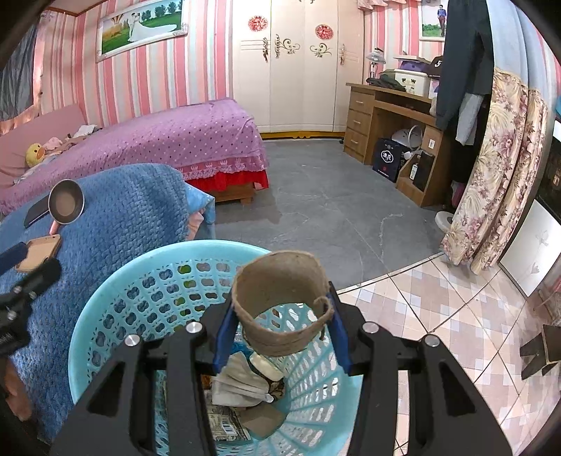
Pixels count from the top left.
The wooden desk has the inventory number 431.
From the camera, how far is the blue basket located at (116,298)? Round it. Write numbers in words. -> Seventeen centimetres.
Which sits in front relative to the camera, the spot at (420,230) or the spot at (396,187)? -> The spot at (420,230).
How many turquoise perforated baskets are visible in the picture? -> One basket
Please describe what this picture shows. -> A black gripper holds a brown, ring-shaped object above a turquoise perforated basket containing assorted items, in a bedroom with pink striped walls.
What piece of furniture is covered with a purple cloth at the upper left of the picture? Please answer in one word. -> Bed
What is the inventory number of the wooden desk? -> The inventory number of the wooden desk is 431.
